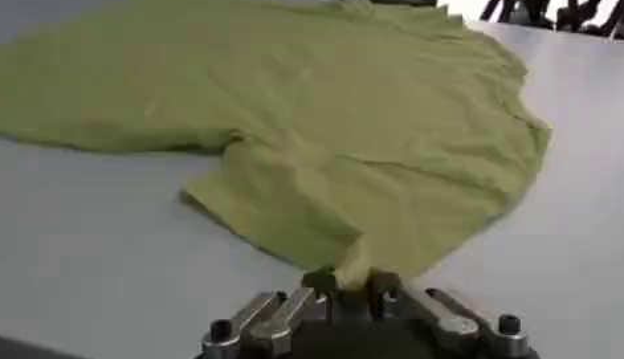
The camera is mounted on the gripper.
30 cm — is the shirt at column 309, row 97 closer than that to the camera? Yes or no?
No
90 cm — is the surface at column 137, row 69 closer than that to the camera? Yes or no?
Yes
50 cm — is the surface at column 614, row 25 closer than that to the camera? Yes or no?
No
